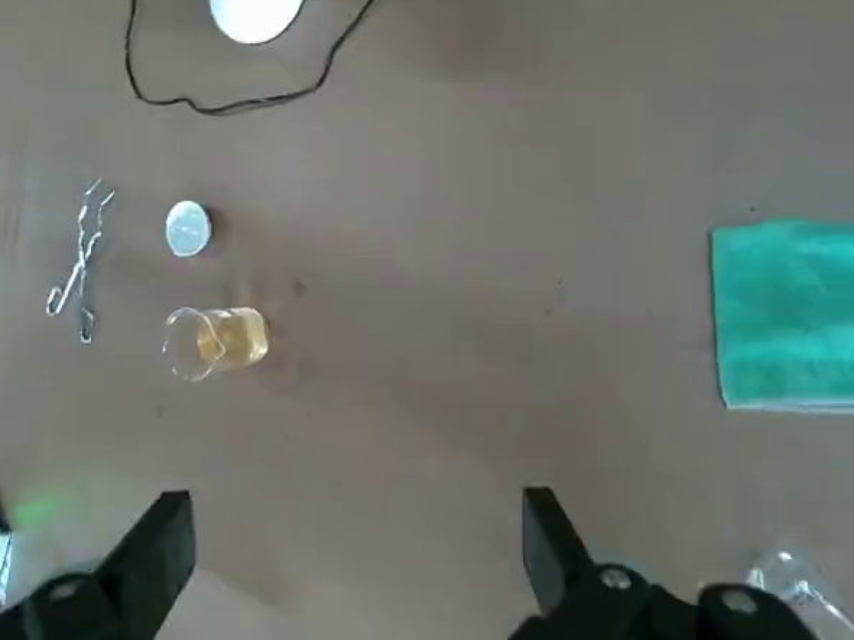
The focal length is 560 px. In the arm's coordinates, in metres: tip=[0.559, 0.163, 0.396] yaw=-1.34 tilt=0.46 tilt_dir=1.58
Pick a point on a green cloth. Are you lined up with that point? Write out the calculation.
Green cloth: pixel (782, 272)
Going straight down, the gripper lands at: (575, 347)
Offset right in the picture: about 0.156 m
Offset up in the picture: about 0.065 m
Picture right, in the arm's axes = (cos(yaw), sin(yaw)) = (cos(-1.34), sin(-1.34)) = (0.229, -0.973)
Picture up, in the arm's axes = (-sin(yaw), cos(yaw)) = (0.973, 0.229)
Move = offset right * picture right + offset up * picture up = 0.156 * (0.229, -0.973) + 0.065 * (0.973, 0.229) = (0.099, -0.137) m
Goal = tip + move = (0.559, 0.163) + (0.099, -0.137) = (0.658, 0.026) m
Distance to move = sqrt(0.099^2 + (-0.137)^2) = 0.169 m
Lined up (within 0.02 m)? 0.169 >= 0.02, so no
